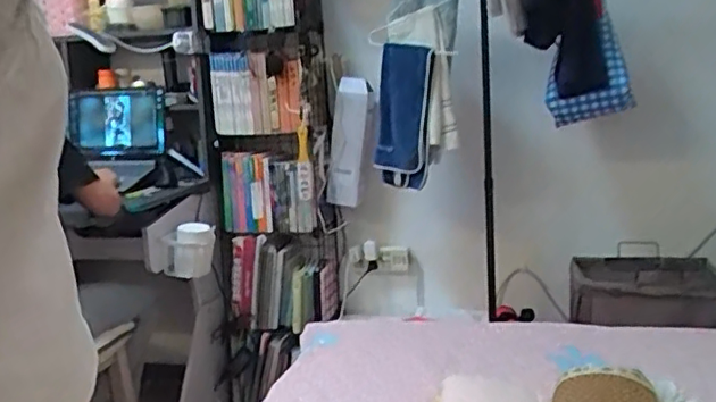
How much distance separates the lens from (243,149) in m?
1.985

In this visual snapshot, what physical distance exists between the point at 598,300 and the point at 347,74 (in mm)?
914

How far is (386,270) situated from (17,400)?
1845 mm

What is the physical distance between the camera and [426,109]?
5.384 ft

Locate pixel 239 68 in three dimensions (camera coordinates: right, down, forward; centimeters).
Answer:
(-33.6, -37.5, 188.7)

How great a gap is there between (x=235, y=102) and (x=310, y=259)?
20.29 inches

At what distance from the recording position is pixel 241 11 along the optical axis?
6.056 ft

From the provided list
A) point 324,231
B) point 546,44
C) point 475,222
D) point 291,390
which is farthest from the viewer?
point 324,231

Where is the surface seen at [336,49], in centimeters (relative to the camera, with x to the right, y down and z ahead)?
(-6.0, -43.0, 188.7)

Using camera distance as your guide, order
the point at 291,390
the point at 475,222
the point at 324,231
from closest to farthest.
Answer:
the point at 291,390 < the point at 475,222 < the point at 324,231

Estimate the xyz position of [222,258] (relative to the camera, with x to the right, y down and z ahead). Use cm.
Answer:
(-41.3, 17.5, 202.5)

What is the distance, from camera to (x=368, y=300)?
2.091 metres

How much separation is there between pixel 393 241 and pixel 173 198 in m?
0.658

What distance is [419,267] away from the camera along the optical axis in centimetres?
201.0

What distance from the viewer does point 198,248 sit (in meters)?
1.749

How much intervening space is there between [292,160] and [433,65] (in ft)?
1.787

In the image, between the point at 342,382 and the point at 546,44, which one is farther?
the point at 546,44

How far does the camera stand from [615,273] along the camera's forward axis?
5.760 feet

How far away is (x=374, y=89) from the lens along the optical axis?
1792 mm

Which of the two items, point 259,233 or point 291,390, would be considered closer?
point 291,390

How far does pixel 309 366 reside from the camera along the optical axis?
138.5cm

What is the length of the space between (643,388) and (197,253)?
124.5 centimetres

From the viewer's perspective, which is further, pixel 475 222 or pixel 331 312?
pixel 331 312
